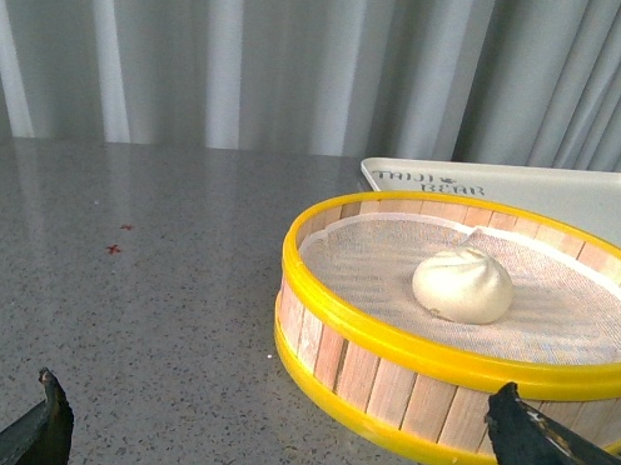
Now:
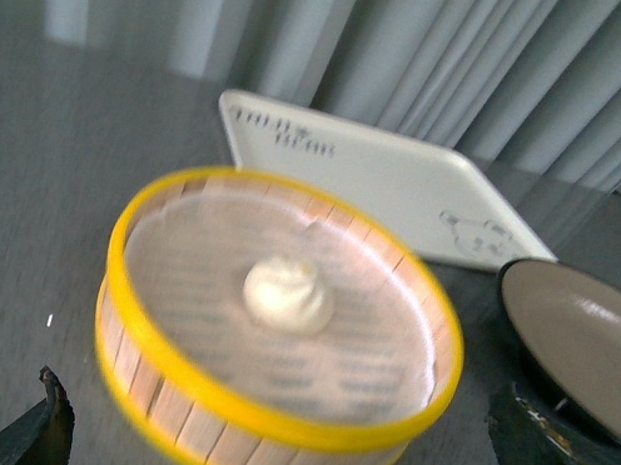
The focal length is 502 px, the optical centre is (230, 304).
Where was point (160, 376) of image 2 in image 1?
[344, 342]
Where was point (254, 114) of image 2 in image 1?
[396, 173]
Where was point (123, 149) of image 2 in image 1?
[280, 210]
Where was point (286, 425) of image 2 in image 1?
[480, 365]
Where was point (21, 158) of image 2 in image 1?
[198, 224]
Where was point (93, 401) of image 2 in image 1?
[281, 389]
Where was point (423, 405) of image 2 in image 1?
out of view
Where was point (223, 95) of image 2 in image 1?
[363, 162]
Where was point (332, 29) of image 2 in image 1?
[462, 84]
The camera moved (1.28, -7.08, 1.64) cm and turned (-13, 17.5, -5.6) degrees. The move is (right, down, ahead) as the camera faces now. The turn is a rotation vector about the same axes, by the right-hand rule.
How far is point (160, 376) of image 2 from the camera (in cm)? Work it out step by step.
Same point in image 1: (344, 342)
Lens distortion: small
Corrected for the turn = (344, 342) rotated by (13, -17.5, 5.6) degrees = (190, 230)
Disparity in y = 230 - 376 = -146 px
Pixels from centre = 230 - 304 = -74 px
Depth = (focal length * move down - pixels from centre * move ahead) / disparity = (502 * (-7.08) - (-74) * 1.64) / (-146) = (-3554.16 - (-121.36)) / (-146) = -3432.8 / (-146) = 23.5 cm
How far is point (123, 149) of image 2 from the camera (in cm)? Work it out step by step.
Same point in image 1: (280, 210)
Lens distortion: small
Corrected for the turn = (280, 210) rotated by (13, -17.5, 5.6) degrees = (138, 80)
Disparity in y = 80 - 149 = -69 px
Pixels from centre = 80 - 304 = -224 px
Depth = (focal length * move down - pixels from centre * move ahead) / disparity = (502 * (-7.08) - (-224) * 1.64) / (-69) = (-3554.16 - (-367.36)) / (-69) = -3186.8 / (-69) = 46.2 cm
